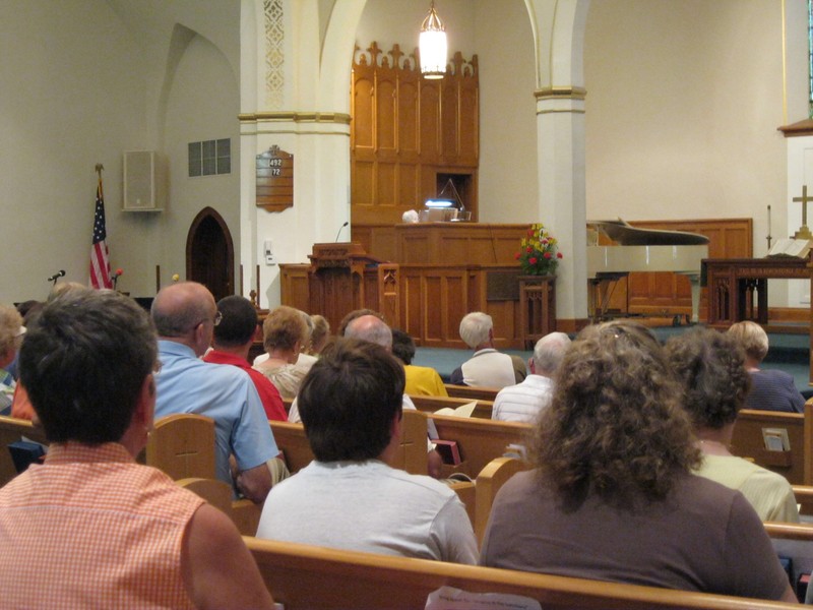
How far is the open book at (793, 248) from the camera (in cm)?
994.5
